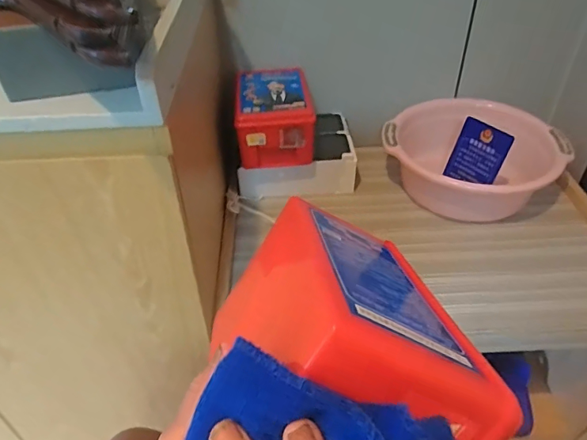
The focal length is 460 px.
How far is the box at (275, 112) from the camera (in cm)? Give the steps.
Edge pixels: (275, 69), (275, 167)
Physical size ≈ 18.7 cm
Size in pixels = 167 − 69 = 98 px
Depth = focal length × physical size / size in pixels = 460 × 18.7 / 98 = 87.8 cm
